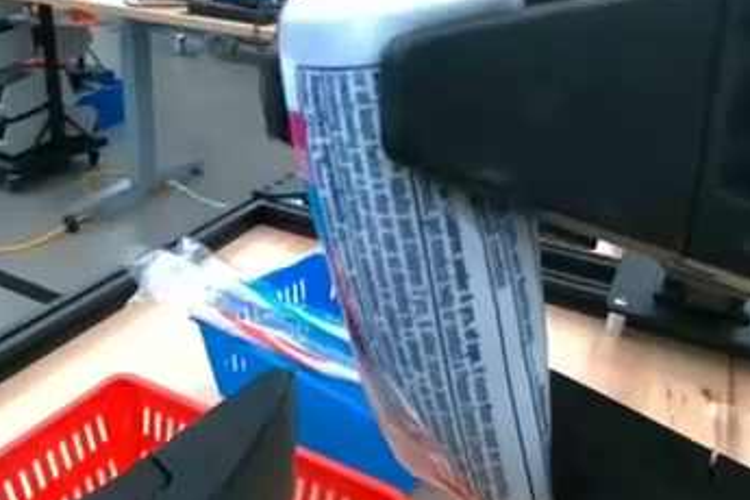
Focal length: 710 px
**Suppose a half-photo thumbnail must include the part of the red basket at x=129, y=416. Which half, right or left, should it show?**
Left

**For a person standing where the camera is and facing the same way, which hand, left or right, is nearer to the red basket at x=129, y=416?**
Left

